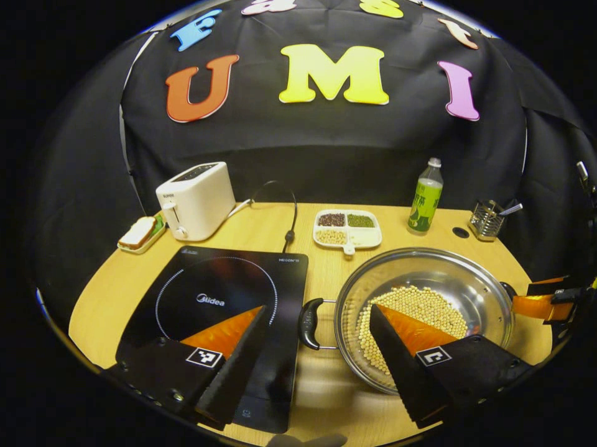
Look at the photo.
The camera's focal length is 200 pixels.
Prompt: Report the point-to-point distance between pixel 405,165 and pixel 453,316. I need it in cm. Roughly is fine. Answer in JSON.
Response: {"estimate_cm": 56}

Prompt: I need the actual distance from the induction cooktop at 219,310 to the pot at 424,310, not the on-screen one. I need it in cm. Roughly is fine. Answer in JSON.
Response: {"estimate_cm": 30}

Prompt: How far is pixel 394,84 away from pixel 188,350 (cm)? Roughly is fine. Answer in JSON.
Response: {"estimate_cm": 79}

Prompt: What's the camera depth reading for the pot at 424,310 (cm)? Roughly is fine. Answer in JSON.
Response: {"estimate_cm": 23}

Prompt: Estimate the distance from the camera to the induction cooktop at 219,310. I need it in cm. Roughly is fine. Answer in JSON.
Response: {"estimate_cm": 24}

